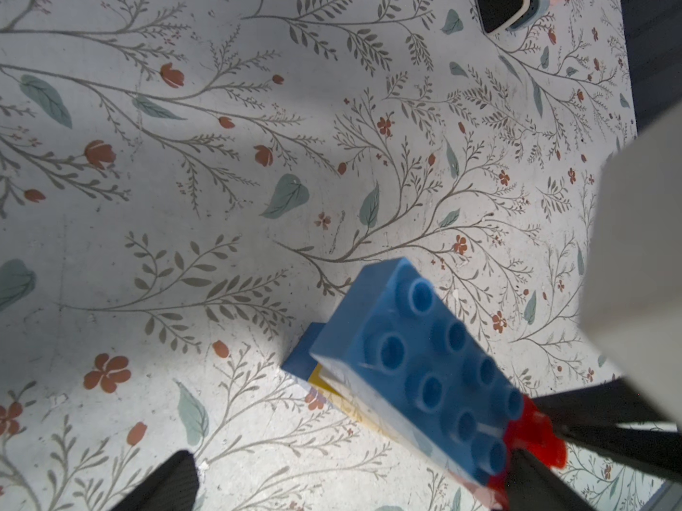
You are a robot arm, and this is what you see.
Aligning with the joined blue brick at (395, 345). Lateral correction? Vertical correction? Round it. right by 0.01 metres / up by 0.04 metres
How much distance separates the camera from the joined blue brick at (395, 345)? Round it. 0.08 metres
